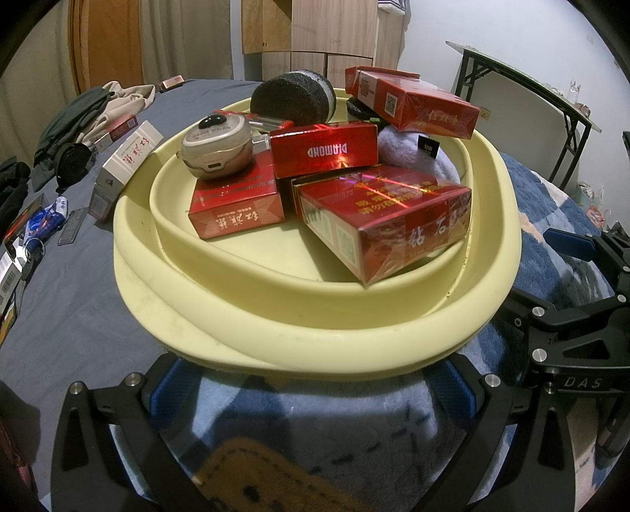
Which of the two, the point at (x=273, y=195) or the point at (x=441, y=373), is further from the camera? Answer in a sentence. The farther one is the point at (x=273, y=195).
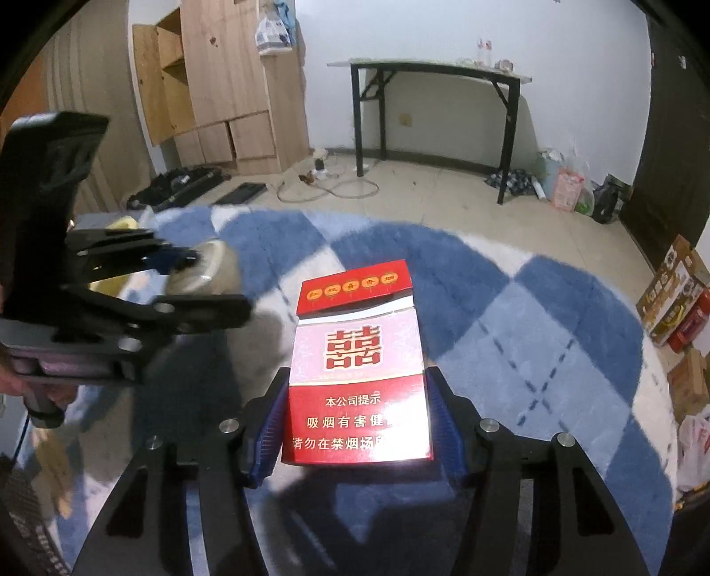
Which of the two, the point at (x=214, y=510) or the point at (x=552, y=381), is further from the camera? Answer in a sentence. The farther one is the point at (x=552, y=381).
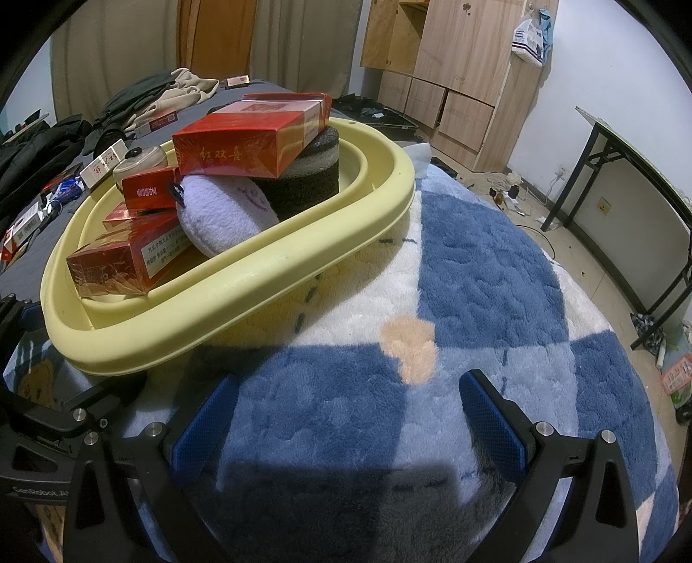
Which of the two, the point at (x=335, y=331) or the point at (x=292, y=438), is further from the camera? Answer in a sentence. The farther one is the point at (x=335, y=331).
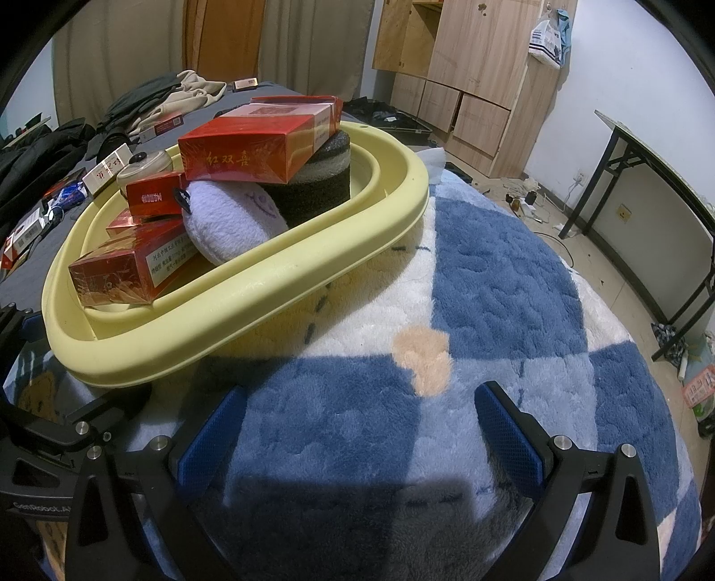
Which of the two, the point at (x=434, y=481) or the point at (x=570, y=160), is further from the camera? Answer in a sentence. The farther one is the point at (x=570, y=160).
